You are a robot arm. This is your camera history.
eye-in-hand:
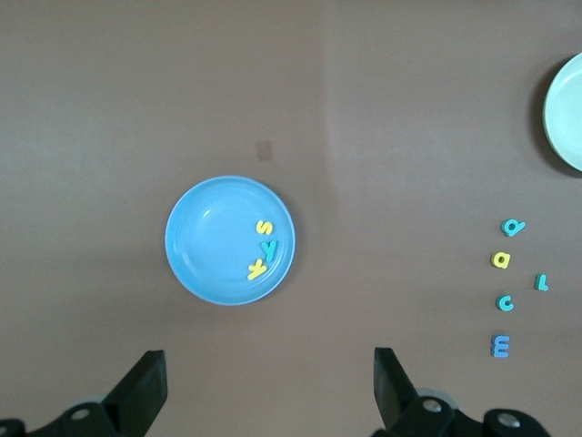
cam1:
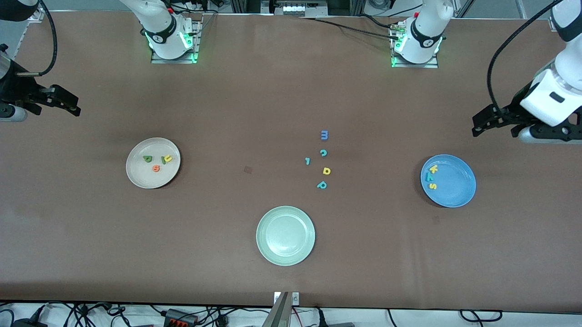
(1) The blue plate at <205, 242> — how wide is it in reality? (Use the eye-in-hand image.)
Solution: Roughly 198 mm.
